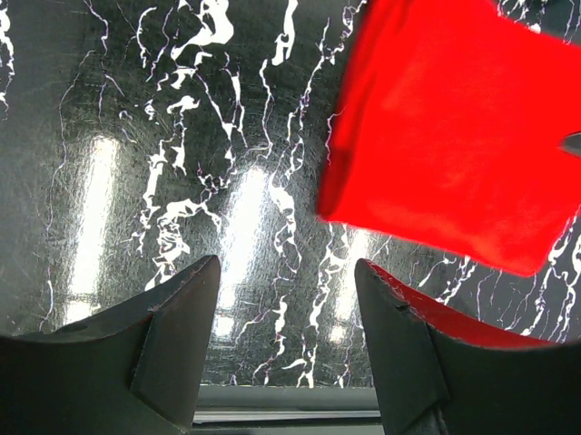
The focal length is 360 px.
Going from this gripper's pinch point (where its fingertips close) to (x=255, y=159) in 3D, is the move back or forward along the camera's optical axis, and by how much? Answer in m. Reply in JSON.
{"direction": "forward", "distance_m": 0.132}

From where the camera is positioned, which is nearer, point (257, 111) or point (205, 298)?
point (205, 298)

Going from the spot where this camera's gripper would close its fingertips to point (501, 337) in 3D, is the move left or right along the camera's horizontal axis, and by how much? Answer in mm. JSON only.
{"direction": "right", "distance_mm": 43}

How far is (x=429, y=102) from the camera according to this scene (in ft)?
0.981

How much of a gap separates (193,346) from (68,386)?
0.059m

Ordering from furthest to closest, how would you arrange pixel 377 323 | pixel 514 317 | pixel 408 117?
1. pixel 514 317
2. pixel 408 117
3. pixel 377 323

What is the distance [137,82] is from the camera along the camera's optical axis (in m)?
0.244

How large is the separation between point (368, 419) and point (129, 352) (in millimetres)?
381

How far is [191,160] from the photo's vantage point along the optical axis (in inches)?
10.46

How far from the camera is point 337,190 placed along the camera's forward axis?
302 millimetres

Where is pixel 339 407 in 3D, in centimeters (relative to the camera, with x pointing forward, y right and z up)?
(36.5, 5.0, -19.4)

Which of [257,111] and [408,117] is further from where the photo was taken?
[408,117]

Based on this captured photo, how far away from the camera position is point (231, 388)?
0.318 meters

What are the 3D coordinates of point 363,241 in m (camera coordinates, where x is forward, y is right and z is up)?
(0.328, 0.066, -0.019)

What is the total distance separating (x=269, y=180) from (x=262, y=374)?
179 millimetres

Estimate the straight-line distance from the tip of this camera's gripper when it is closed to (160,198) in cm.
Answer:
15.5

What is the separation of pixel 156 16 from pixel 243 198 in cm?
14.1

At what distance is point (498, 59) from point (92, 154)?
1.130 feet

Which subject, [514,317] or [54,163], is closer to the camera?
[54,163]

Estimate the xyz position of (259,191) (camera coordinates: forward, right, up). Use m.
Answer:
(0.287, -0.026, 0.024)

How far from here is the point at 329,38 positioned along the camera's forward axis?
0.279m

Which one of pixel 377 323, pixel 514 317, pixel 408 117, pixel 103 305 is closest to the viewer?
pixel 377 323

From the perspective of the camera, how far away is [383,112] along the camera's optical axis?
0.291m

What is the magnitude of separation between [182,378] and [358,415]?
335 mm

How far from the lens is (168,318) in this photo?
8.9 cm

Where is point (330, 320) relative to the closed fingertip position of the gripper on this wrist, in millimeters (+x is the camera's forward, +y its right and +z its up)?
(186, 39, -75)

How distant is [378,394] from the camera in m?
0.117
